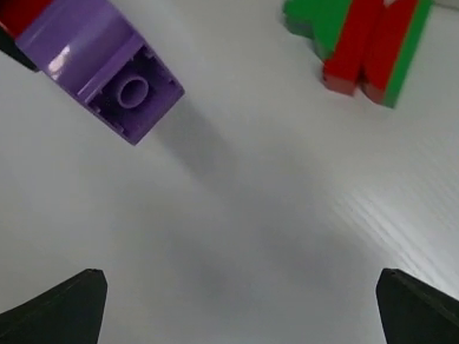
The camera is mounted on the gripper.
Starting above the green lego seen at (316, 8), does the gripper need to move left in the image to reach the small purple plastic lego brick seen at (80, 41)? yes
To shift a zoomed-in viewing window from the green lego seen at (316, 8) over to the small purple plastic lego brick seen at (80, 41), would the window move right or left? left
